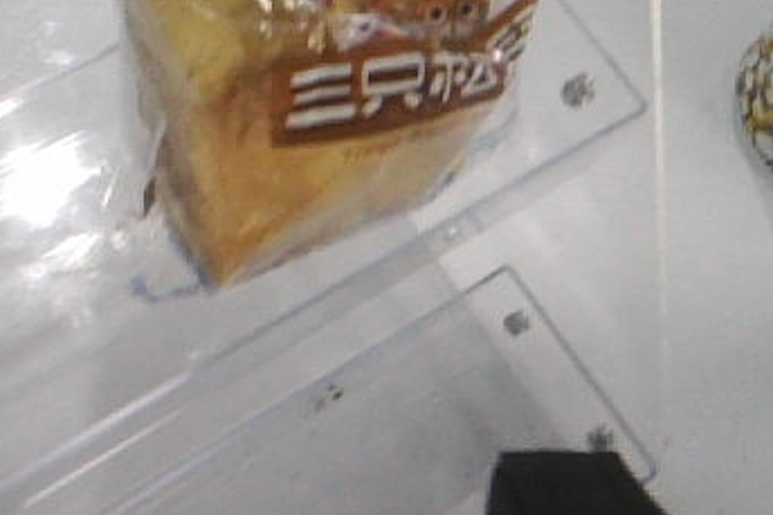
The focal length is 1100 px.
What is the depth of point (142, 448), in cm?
35.4
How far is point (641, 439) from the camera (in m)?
0.381
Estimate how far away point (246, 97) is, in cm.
20.7
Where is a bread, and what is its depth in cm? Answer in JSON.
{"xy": [308, 23], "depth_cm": 20.6}
